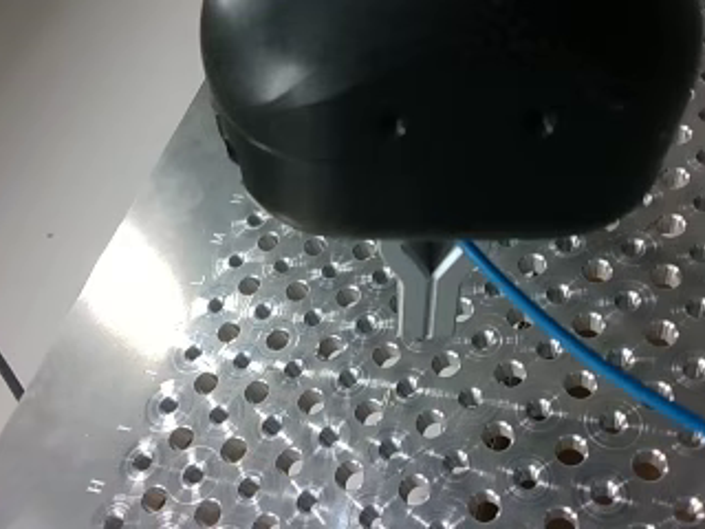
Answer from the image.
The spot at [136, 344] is 0 inches above the table.
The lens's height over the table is 7 inches.
